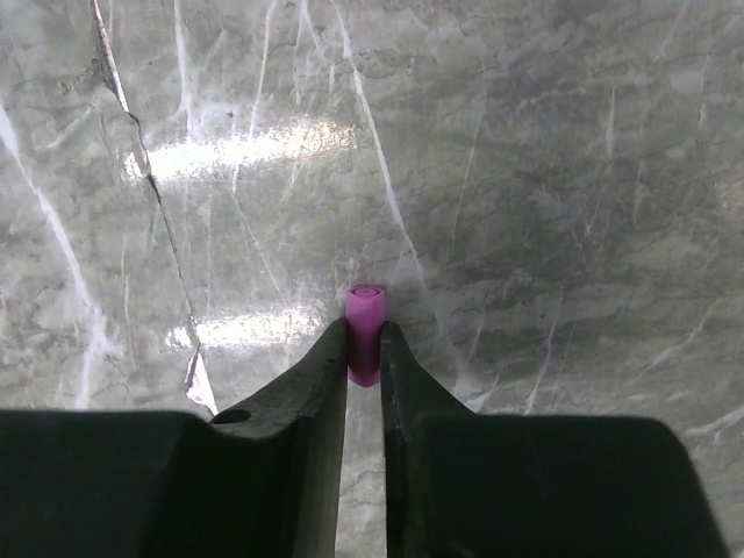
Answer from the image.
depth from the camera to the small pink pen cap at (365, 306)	5.4 inches.
